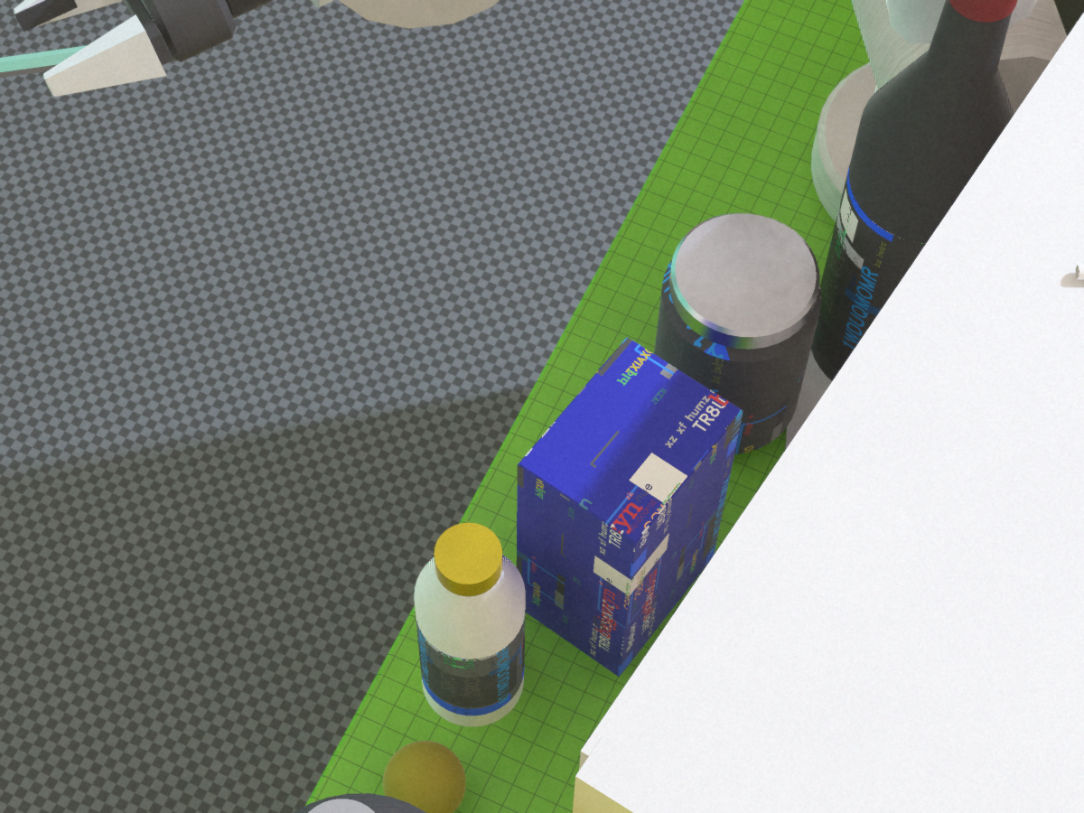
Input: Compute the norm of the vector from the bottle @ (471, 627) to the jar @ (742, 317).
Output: 8.0 inches.
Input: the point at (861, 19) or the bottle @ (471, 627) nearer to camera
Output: The bottle @ (471, 627).
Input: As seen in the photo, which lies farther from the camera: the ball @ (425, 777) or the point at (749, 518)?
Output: The ball @ (425, 777).
